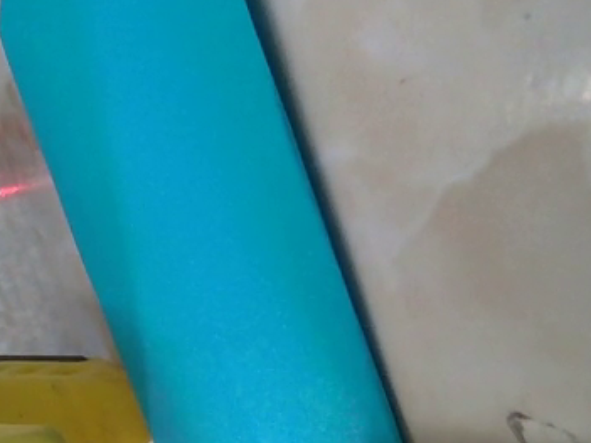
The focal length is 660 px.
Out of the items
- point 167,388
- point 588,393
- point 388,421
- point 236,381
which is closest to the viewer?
point 588,393

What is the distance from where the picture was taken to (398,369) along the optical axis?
7.6cm

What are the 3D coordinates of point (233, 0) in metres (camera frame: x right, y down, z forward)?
(-0.007, -0.026, 0.082)

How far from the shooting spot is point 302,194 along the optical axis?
0.08 metres

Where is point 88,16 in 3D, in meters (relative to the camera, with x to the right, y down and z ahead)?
(-0.036, -0.036, 0.122)

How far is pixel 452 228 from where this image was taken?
6.3 centimetres

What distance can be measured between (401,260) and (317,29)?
2.6cm

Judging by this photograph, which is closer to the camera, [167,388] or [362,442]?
[362,442]

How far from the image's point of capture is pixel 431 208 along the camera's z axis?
0.06 m

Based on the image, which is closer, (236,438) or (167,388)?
(236,438)

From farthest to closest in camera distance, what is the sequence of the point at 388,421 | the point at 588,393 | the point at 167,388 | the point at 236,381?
the point at 167,388 → the point at 236,381 → the point at 388,421 → the point at 588,393

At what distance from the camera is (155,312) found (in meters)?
0.14

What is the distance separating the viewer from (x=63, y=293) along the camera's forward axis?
213 mm

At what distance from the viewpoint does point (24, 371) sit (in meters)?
0.18

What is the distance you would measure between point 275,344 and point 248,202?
2.2 cm

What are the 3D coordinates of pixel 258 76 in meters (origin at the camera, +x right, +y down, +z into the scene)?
(-0.004, -0.017, 0.082)

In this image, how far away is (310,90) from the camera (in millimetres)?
76

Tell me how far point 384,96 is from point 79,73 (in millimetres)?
86

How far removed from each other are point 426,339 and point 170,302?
0.226 feet

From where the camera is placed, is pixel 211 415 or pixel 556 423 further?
pixel 211 415

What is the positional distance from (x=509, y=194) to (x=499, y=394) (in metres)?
0.02

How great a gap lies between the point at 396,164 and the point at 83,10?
0.08 meters

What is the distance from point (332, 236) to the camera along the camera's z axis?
0.08 metres
